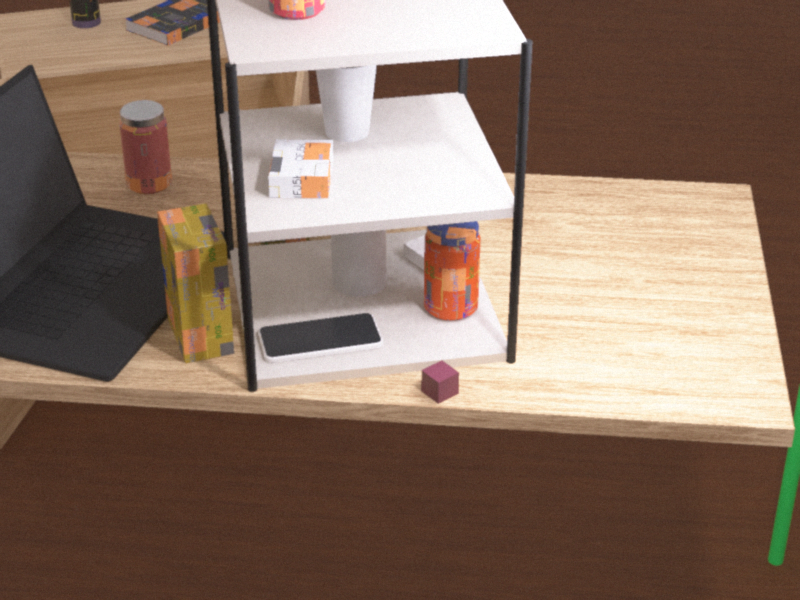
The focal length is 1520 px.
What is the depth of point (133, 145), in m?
2.17
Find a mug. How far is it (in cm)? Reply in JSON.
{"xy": [359, 262], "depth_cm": 194.5}
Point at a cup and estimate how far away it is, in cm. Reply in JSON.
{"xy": [346, 101], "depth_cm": 185.2}
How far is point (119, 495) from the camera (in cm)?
300.4
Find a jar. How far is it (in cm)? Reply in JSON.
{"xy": [452, 270], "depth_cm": 188.0}
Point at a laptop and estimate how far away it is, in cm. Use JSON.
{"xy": [67, 253], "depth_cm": 206.3}
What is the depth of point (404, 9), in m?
1.71
